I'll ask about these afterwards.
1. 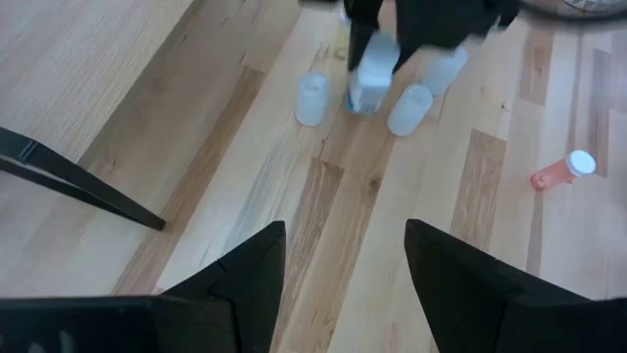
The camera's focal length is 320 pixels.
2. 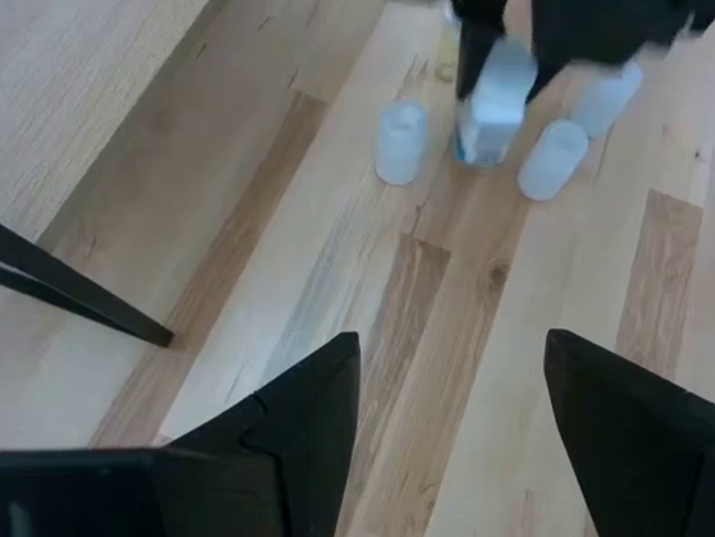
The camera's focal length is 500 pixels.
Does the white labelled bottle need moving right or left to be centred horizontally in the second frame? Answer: Left.
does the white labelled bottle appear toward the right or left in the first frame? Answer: Right.
